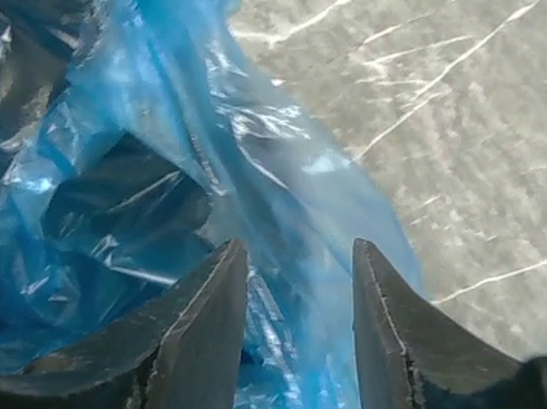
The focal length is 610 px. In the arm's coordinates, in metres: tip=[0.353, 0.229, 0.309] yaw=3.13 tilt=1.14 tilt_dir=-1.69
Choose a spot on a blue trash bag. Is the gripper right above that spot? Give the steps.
Blue trash bag: at (45, 130)
Where the gripper would land: (273, 272)
Gap right in the picture ≈ -0.069 m
Gap up in the picture ≈ 0.039 m
Picture right, in the arm's axes = (cos(yaw), sin(yaw)) = (cos(3.13), sin(3.13)) = (-1.000, 0.012)
Picture up, in the arm's axes = (-sin(yaw), cos(yaw)) = (-0.012, -1.000)
Move = gap right × picture right + gap up × picture up = -0.069 × (-1.000, 0.012) + 0.039 × (-0.012, -1.000) = (0.069, -0.040) m
Target = tip + move = (0.353, 0.229) + (0.069, -0.040) = (0.422, 0.189) m
Distance to move = √(0.069² + (-0.040)²) = 0.080 m
Lined up (within 0.02 m)? 0.080 ≥ 0.02, so no
